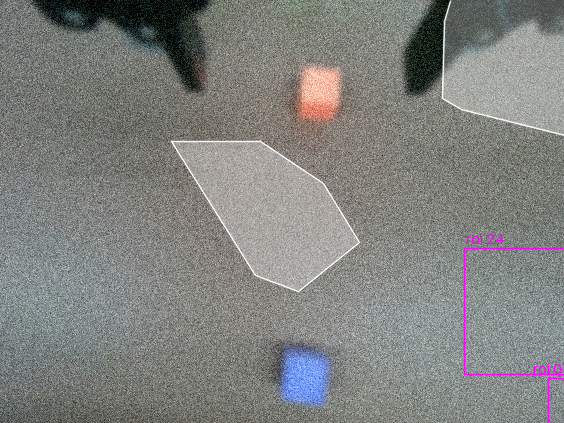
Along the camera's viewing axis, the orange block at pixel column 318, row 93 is 22.1 inches out.
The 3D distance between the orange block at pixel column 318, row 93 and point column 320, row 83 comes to 0.8 inches.
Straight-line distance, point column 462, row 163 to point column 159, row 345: 23.7 inches.
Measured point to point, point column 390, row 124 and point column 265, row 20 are 12.2 inches apart.
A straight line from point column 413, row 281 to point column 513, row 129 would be 13.4 inches long.
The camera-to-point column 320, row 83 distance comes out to 22.2 inches.
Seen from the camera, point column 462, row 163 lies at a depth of 23.9 inches.
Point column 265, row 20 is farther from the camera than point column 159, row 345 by 4.4 inches.
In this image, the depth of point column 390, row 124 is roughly 24.3 inches.
